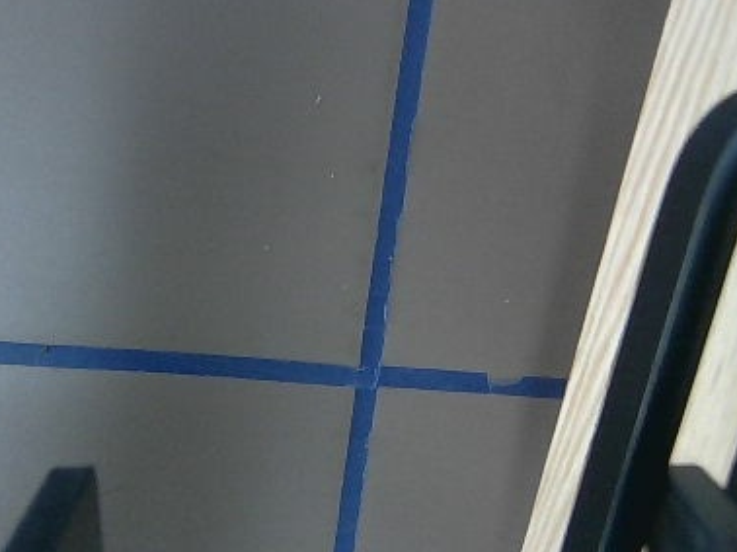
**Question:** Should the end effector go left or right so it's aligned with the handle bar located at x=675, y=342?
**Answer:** right

